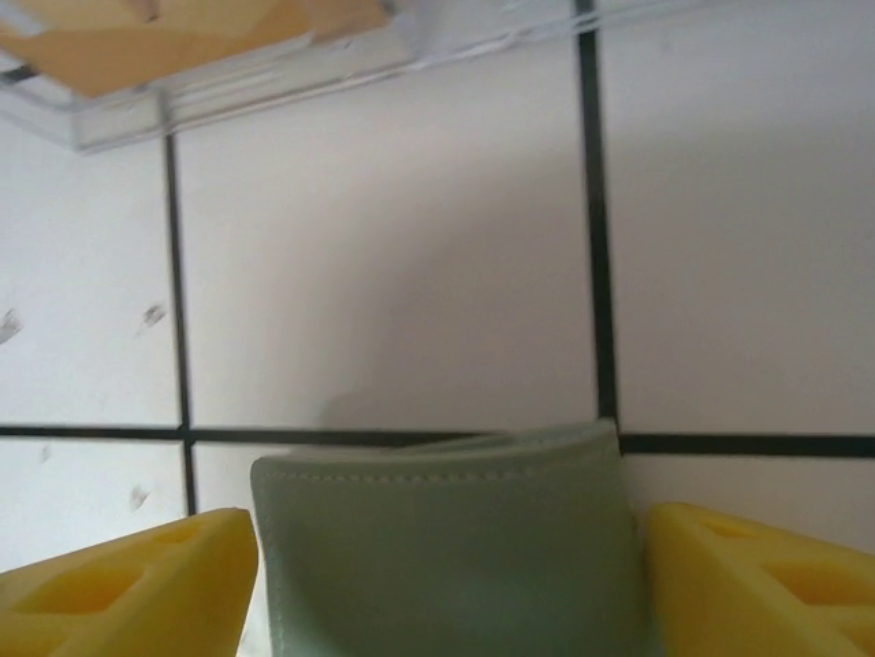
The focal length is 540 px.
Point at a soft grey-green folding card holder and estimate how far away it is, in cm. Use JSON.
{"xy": [490, 546], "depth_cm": 8.7}
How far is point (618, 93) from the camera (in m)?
0.096
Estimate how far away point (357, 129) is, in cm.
11.4
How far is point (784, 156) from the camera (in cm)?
8.8
